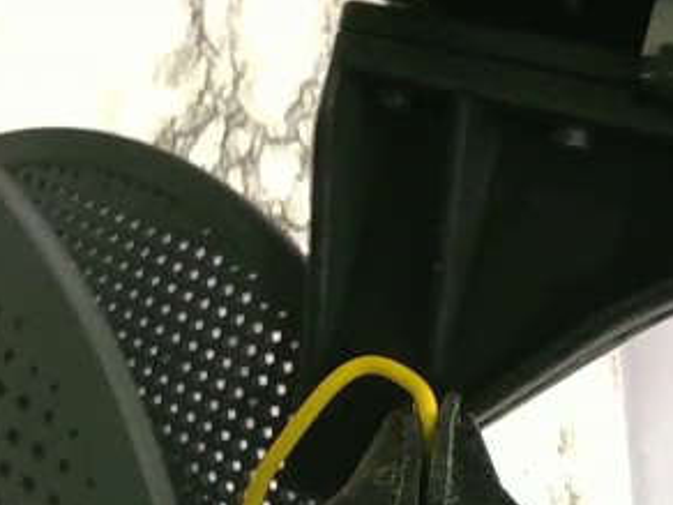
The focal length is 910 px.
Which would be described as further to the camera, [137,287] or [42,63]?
[42,63]

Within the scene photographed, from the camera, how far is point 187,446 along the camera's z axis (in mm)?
171

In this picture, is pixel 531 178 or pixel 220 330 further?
pixel 220 330

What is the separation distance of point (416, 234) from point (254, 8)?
0.354 metres

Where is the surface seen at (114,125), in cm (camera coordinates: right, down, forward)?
(-9.0, -5.1, 39.3)

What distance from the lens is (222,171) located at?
429 millimetres

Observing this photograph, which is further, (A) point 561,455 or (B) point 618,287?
(A) point 561,455

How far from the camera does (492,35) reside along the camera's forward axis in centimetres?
13.2

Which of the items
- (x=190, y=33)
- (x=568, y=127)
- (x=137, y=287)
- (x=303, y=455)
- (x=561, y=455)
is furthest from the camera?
(x=561, y=455)

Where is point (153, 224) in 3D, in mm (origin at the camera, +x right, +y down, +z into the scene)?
(-36, -5, 190)

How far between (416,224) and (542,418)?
0.446 meters

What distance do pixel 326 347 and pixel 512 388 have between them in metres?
0.034

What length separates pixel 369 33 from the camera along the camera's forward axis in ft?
0.462

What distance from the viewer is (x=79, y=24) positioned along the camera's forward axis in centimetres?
39.6

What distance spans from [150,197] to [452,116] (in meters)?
0.078

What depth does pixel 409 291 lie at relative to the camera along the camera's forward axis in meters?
0.152

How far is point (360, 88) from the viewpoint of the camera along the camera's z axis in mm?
146

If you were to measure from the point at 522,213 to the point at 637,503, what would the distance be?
550 millimetres

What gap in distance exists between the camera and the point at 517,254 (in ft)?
0.468

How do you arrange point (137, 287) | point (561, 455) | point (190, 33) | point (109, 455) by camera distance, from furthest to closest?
point (561, 455) → point (190, 33) → point (137, 287) → point (109, 455)

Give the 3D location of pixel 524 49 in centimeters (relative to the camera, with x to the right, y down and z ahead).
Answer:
(2.7, -2.9, 13.0)

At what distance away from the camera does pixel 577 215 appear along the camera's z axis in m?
0.137

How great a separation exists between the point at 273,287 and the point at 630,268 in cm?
7.1
